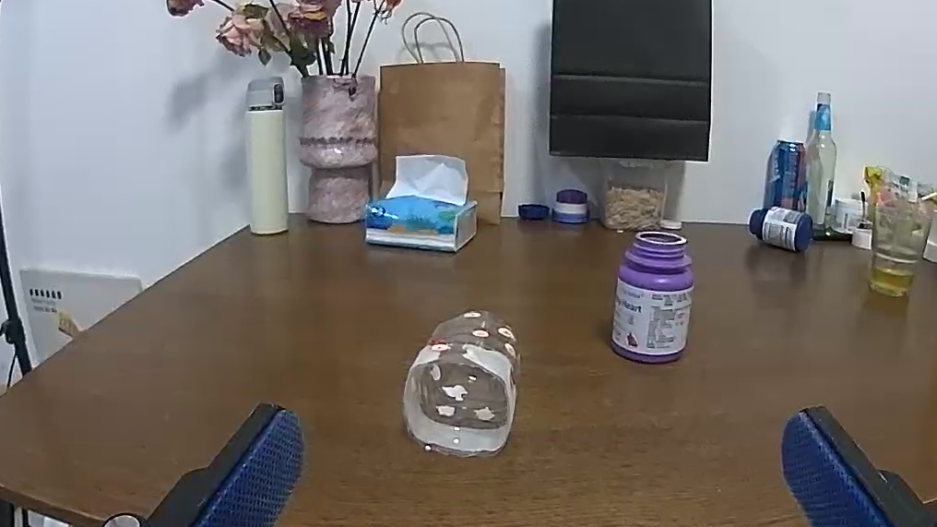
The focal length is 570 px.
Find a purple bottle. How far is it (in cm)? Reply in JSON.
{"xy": [651, 297], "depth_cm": 44.4}
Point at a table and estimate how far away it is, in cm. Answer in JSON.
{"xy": [636, 487], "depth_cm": 30.1}
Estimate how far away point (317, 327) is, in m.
0.492
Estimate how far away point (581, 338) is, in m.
0.506
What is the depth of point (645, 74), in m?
0.845
